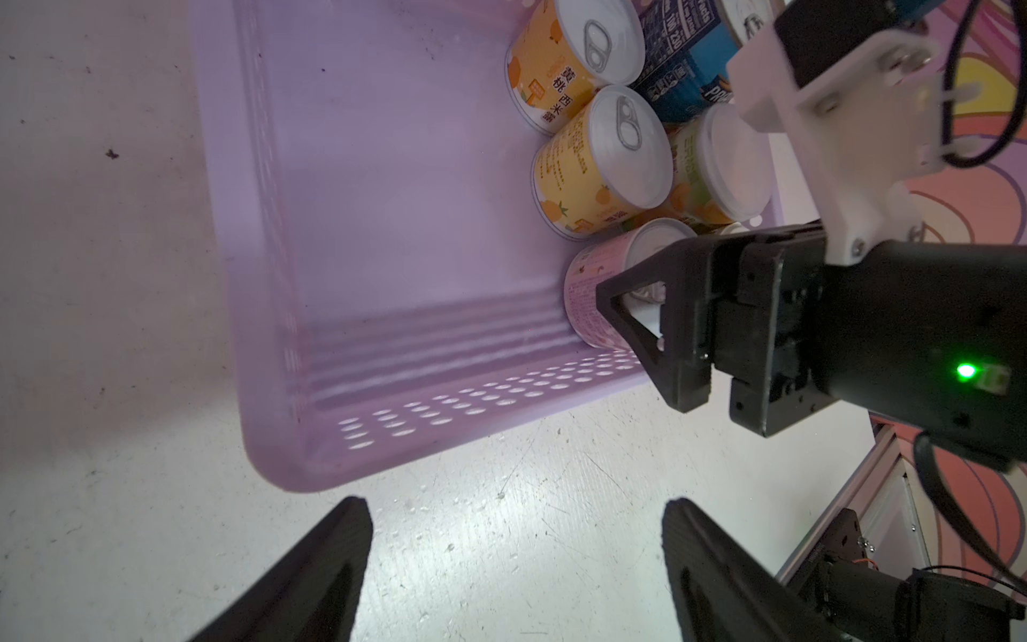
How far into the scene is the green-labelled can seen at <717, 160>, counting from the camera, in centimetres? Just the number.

23.1

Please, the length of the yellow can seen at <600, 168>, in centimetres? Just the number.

9.4

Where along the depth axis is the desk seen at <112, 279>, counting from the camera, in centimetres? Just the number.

14.9

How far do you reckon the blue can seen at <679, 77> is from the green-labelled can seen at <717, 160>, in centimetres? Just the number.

5.9

